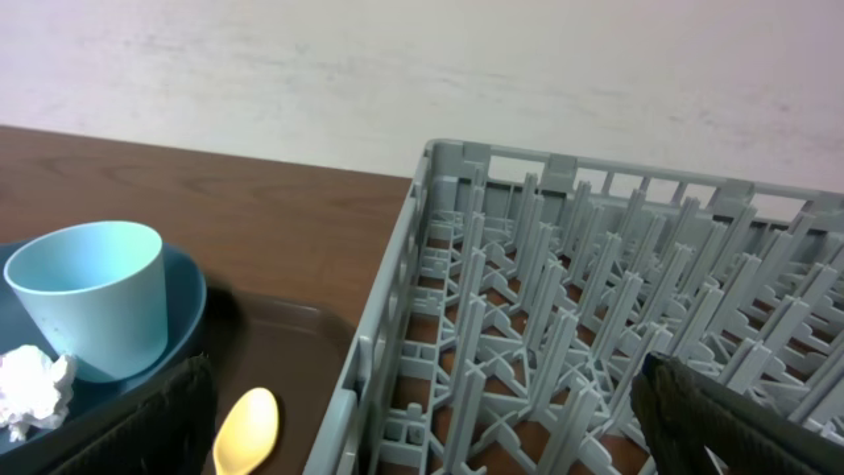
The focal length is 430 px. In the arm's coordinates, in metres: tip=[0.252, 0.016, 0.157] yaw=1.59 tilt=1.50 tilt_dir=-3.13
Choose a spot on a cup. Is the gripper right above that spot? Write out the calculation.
Cup: at (90, 296)
Going straight down, the gripper lands: below the image
Error right in the image ≈ -0.170 m
Error up in the image ≈ 0.114 m
Image right, in the arm's axes = (cos(yaw), sin(yaw)) = (cos(1.59), sin(1.59)) = (-0.019, 1.000)
Image up, in the arm's axes = (-sin(yaw), cos(yaw)) = (-1.000, -0.019)
Move = error right × image right + error up × image up = -0.170 × (-0.019, 1.000) + 0.114 × (-1.000, -0.019) = (-0.111, -0.172) m
Goal = tip + move = (0.252, 0.016) + (-0.111, -0.172) = (0.141, -0.156) m
Length of the move = √((-0.111)² + (-0.172)²) = 0.205 m
Lined up (within 0.02 m)? 0.205 ≥ 0.02, so no
